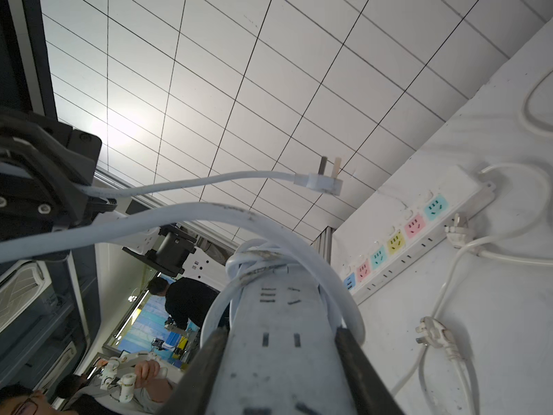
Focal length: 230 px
Input: What distance is the pale grey-blue power strip at (275, 359) from the camera at? In inches, please. Reply in plain English.
Output: The pale grey-blue power strip at (275, 359) is at a depth of 3.1 inches.
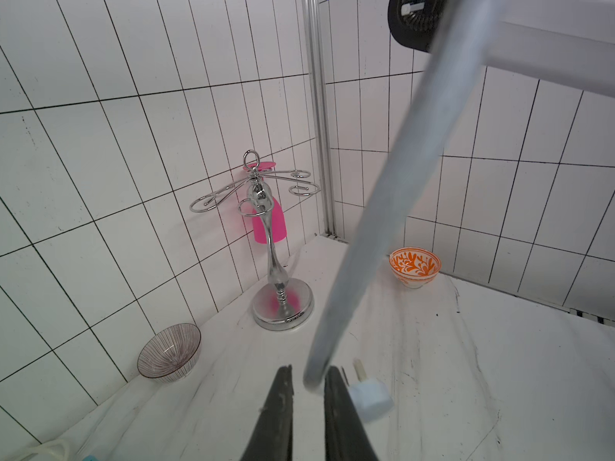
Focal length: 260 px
Input: What distance is the point at (471, 110) from the camera at? In inches, please. Reply in plain English.
Output: The point at (471, 110) is at a depth of 21.2 inches.
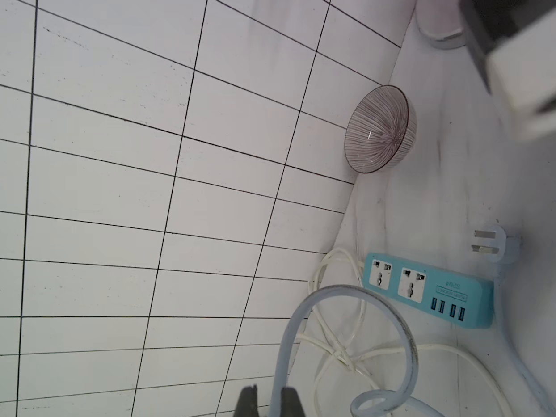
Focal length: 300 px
Input: What distance is the turquoise strip at (429, 296) from the camera at? In inches, please. Reply in plain English.
Output: The turquoise strip at (429, 296) is at a depth of 13.3 inches.
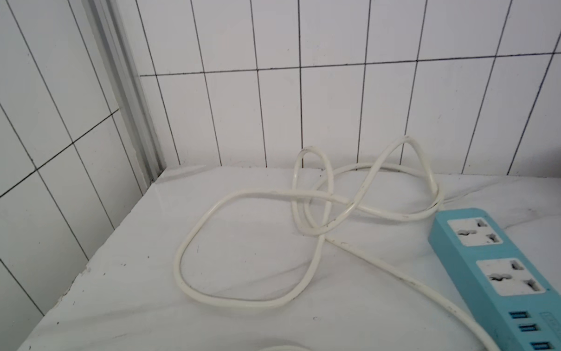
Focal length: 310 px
Input: What distance is the point at (198, 285) from the camera at? In inches, please. Reply in plain English.
Output: The point at (198, 285) is at a depth of 11.5 inches.
